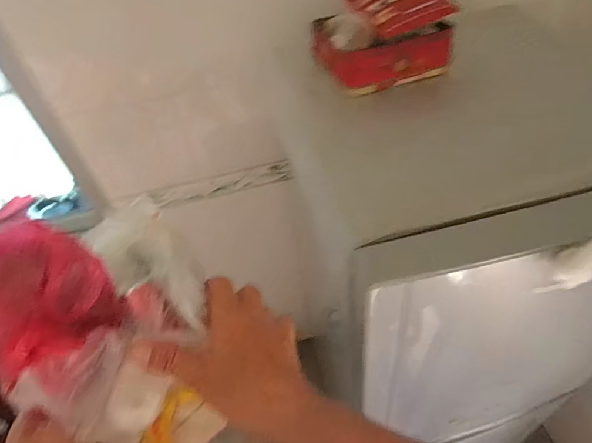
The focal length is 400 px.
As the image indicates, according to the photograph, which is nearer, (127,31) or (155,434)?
(155,434)

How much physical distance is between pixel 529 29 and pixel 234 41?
2.082 feet

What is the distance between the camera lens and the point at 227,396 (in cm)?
26.7

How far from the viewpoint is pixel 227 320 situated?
29.3 centimetres

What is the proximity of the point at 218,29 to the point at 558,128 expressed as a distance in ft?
2.381

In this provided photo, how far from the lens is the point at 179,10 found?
0.801 metres

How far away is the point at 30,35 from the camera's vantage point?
2.308 feet

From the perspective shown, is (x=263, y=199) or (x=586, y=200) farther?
(x=263, y=199)

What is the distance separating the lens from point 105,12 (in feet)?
2.431

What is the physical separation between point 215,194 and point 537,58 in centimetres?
81.8

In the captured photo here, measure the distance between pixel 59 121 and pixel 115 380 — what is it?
2.551ft

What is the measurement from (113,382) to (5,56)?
0.752 meters

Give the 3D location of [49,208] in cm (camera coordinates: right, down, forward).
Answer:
(-69.2, -4.4, 114.1)

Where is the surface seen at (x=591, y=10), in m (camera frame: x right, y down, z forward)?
(0.546, -0.392, 0.686)

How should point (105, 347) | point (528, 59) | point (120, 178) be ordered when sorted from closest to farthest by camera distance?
point (105, 347), point (528, 59), point (120, 178)

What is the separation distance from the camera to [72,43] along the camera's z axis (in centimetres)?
75.2

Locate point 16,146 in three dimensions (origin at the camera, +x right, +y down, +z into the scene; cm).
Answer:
(-88.1, -24.3, 126.4)

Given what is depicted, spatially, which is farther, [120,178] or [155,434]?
[120,178]

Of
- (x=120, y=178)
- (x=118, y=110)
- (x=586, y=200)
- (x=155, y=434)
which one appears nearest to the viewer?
(x=155, y=434)

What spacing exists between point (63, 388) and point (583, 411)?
1.652m

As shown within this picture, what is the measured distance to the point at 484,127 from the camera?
2.722 ft

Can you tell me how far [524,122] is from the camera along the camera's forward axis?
0.773 m

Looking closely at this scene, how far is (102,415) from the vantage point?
10.26 inches
